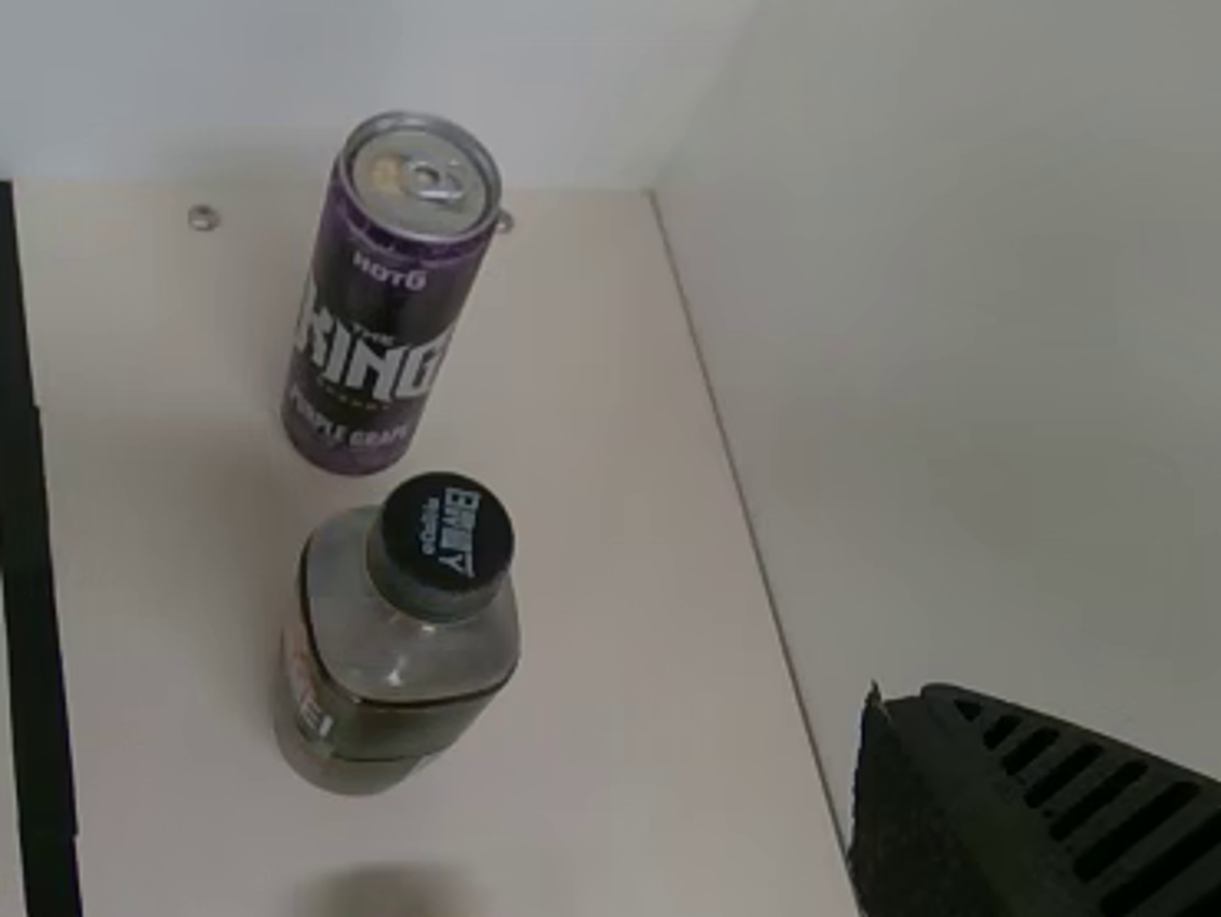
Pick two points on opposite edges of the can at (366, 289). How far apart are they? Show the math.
True size: about 5.4 cm
Opposite edges: (307, 276), (459, 311)
Size in the image = sqrt((459 - 307)^2 + (311 - 276)^2) = 156 px
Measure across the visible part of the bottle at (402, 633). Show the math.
True size: about 7.3 cm
Opposite edges: (285, 633), (516, 633)
Size in the image = 516 - 285 = 231 px
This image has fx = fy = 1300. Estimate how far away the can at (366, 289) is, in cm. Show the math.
Distance from the camera = focal length * true size / size in the image = 1300 * 5.4 / 156 = 45.0 cm
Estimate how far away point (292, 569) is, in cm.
52.4
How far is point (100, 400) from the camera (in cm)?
52.9
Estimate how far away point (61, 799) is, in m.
0.466
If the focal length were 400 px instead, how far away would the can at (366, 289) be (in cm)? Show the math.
Distance from the camera = focal length * true size / size in the image = 400 * 5.4 / 156 = 13.8 cm
